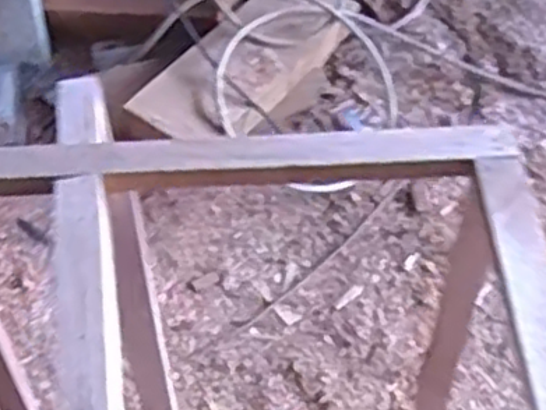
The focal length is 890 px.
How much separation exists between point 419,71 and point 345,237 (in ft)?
1.240

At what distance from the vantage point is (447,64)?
61.38 inches

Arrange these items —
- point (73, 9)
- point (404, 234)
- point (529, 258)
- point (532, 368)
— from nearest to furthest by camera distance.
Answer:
point (532, 368) < point (529, 258) < point (404, 234) < point (73, 9)

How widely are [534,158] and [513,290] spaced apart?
105.9 cm

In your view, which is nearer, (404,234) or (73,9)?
(404,234)

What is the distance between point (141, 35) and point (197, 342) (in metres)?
0.566

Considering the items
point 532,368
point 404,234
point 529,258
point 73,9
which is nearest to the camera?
point 532,368

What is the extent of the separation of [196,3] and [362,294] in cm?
56.1

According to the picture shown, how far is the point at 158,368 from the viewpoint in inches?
24.61

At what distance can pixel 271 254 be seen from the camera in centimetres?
134.7

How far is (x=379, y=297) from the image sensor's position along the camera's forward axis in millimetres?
1292

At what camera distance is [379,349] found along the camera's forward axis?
1.231 meters

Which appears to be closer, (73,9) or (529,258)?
(529,258)

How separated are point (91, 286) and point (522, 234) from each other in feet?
0.702

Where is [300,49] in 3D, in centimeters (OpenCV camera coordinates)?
(4.6, -25.5, 144.6)

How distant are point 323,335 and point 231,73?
0.434 metres

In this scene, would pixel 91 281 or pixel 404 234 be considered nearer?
pixel 91 281

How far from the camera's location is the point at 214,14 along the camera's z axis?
4.838ft

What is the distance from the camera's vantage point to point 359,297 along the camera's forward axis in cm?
129.0

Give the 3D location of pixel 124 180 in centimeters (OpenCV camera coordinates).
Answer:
(-8.1, -1.3, 48.4)

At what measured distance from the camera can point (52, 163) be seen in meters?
0.483

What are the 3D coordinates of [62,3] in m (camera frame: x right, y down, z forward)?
(-0.383, -0.366, 1.586)

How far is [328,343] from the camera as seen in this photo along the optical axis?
1238 mm
